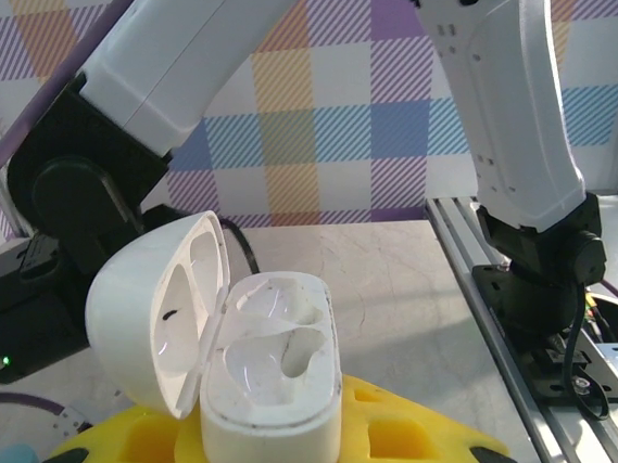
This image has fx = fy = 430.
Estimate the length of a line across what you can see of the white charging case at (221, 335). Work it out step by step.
Actual size: about 4.3 cm
Opposite edges: (129, 244), (338, 450)
Size in the image = sqrt((338 - 129)^2 + (450 - 244)^2) = 293 px
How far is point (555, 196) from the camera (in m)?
0.317
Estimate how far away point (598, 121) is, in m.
0.619
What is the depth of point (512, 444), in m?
0.322
